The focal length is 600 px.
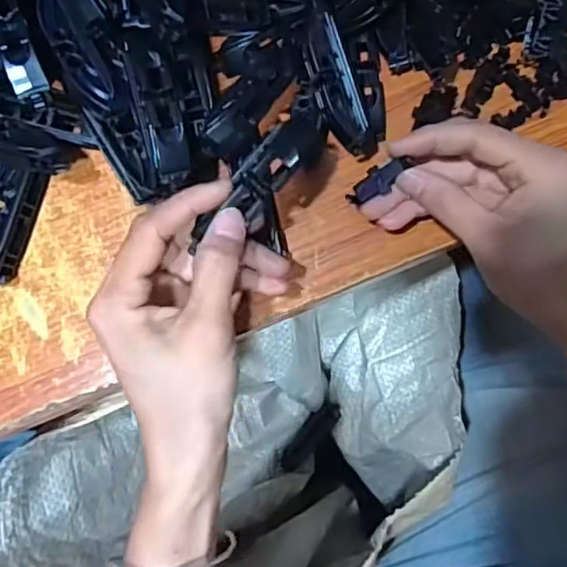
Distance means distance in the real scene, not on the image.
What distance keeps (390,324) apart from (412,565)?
0.567 feet

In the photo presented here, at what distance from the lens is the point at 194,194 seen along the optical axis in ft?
0.86

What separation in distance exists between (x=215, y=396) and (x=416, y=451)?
0.830 ft

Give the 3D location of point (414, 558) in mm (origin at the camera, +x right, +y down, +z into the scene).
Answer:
(90, 185, 433)

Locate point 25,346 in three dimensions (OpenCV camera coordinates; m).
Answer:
(-0.131, 0.031, 0.321)

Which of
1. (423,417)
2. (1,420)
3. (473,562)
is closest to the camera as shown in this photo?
(1,420)

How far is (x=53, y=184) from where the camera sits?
332 mm

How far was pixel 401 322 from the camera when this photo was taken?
1.627 feet

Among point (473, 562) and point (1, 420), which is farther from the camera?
point (473, 562)

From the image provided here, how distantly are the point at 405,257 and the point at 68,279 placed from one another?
0.18 meters

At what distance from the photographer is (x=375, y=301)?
0.52 meters

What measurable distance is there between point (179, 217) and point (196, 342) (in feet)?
0.17

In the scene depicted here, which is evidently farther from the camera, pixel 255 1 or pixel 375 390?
pixel 375 390

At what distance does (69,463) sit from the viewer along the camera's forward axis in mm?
477

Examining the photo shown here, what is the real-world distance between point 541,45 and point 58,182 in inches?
10.84

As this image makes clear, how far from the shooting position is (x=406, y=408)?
1.591 feet

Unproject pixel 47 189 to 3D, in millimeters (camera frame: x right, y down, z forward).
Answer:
(-128, -52, 331)

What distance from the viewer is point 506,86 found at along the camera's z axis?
32.7 cm

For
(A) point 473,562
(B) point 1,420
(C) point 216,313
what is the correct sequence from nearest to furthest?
(C) point 216,313
(B) point 1,420
(A) point 473,562

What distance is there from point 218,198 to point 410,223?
102 mm

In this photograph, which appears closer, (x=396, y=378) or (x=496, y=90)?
(x=496, y=90)

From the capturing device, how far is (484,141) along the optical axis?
26.3 cm

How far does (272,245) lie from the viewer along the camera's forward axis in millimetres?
305
